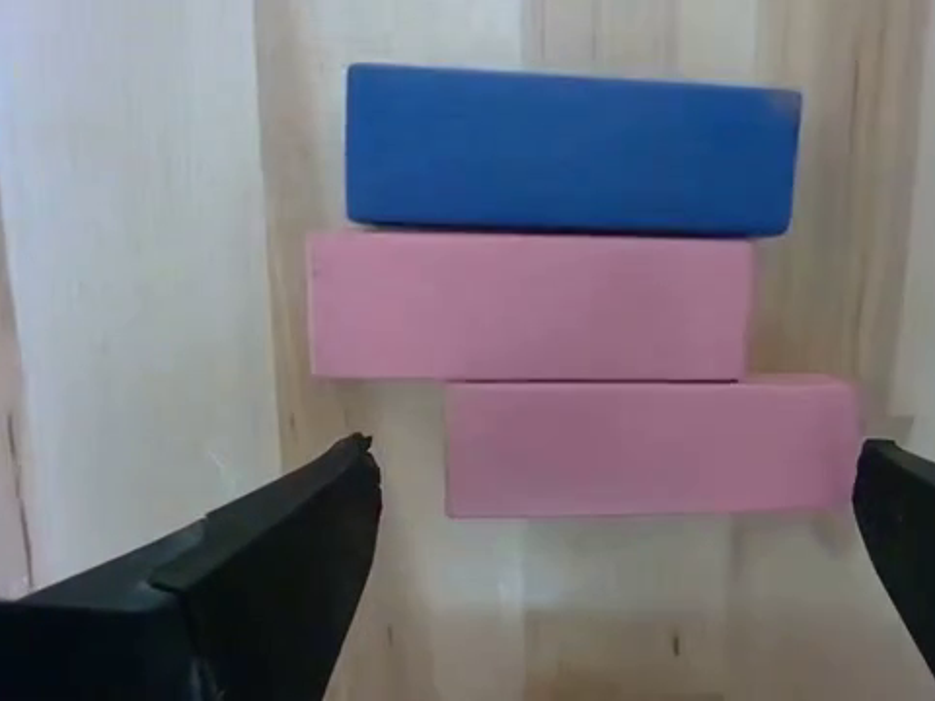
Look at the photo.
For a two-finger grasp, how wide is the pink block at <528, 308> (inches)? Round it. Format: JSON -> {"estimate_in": 1}
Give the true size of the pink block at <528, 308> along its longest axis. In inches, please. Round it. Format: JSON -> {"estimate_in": 3}
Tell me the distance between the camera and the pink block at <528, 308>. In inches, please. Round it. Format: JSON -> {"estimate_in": 4}
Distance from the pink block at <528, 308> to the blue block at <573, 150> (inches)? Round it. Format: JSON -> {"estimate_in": 1}
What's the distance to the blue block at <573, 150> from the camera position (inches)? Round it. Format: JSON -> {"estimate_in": 4}
